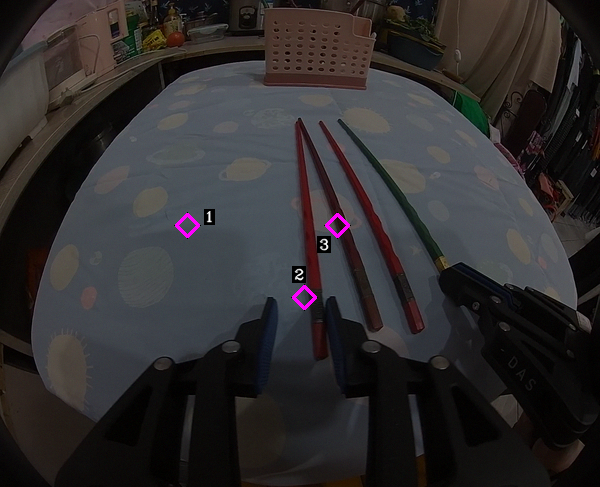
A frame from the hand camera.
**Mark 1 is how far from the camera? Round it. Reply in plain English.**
16 cm from the camera.

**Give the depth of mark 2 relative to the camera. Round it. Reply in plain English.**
It's about 13 cm away.

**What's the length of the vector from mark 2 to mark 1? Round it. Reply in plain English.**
Straight line: 10 cm.

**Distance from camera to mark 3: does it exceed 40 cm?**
No.

